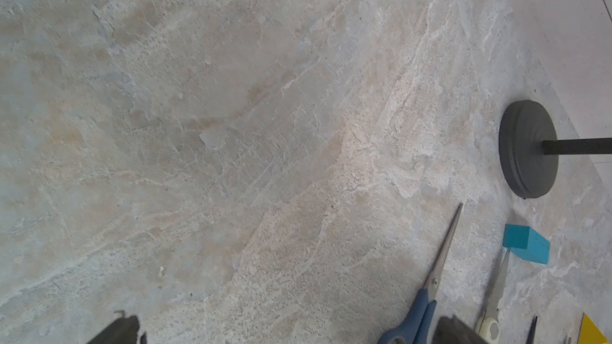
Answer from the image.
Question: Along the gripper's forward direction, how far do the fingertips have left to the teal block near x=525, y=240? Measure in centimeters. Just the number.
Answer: 20.0

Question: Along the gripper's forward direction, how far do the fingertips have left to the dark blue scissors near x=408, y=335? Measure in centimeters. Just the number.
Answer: 10.7

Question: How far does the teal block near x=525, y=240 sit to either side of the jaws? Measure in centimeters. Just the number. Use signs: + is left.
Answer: -25.2

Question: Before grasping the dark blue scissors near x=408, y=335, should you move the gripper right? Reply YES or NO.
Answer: YES

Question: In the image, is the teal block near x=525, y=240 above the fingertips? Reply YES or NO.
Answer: YES

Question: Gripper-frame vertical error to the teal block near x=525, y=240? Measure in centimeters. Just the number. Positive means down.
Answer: 14.8

